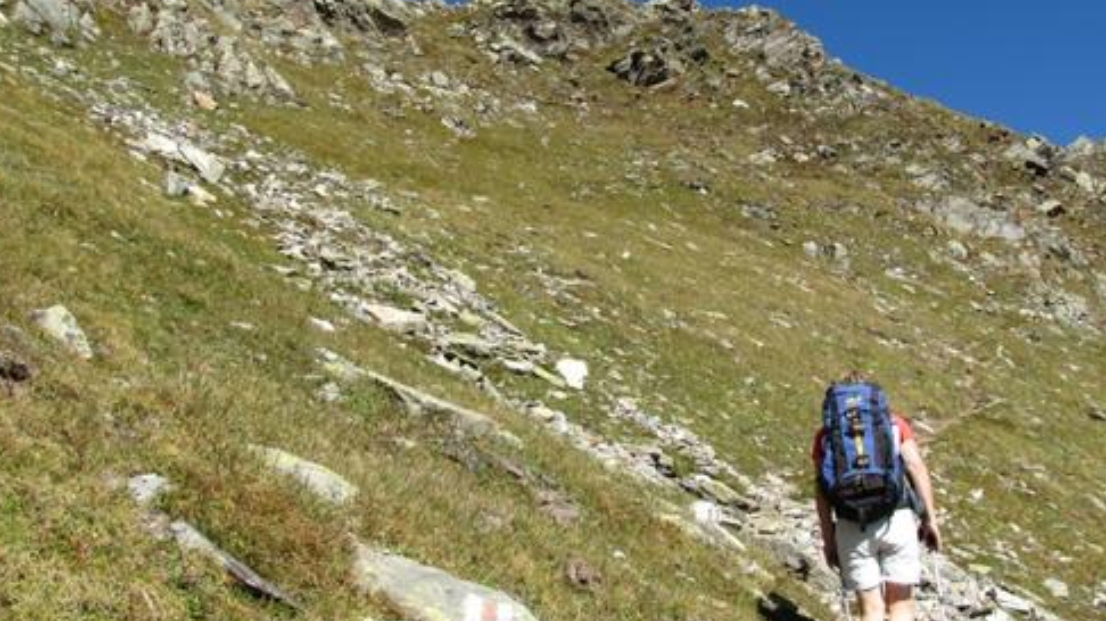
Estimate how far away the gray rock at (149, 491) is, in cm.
798.4
